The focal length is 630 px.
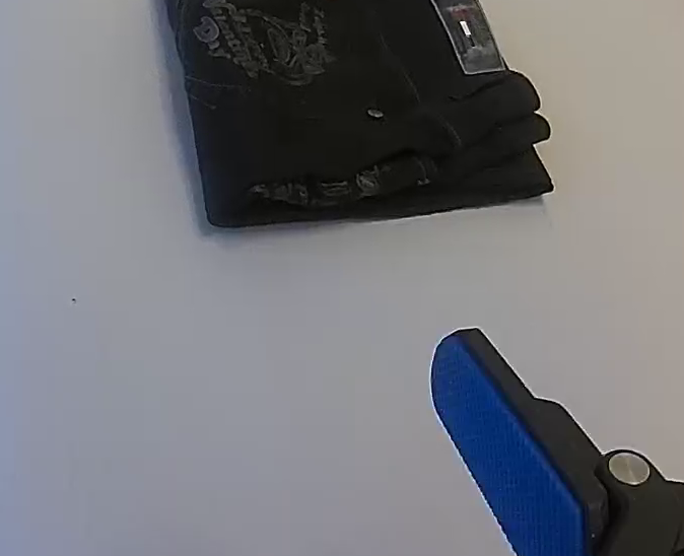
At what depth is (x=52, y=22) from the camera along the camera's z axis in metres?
0.35

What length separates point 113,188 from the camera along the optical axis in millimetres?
303

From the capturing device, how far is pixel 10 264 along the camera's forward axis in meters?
0.26

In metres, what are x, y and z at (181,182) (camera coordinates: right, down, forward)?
(-0.082, -0.049, 0.316)

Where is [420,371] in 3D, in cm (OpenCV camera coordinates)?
(3.8, 4.5, 29.9)

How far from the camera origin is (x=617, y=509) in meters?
0.08

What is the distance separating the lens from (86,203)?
29.3 cm

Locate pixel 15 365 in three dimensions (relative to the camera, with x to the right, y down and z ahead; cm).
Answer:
(-13.4, 4.2, 24.2)

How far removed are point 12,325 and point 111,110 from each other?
14.1 cm

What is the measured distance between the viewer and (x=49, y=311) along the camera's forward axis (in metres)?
0.26

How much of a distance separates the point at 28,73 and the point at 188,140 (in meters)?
0.11

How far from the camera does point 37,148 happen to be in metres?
0.30

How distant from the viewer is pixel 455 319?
1.042ft

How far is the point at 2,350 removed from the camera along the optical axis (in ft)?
0.80
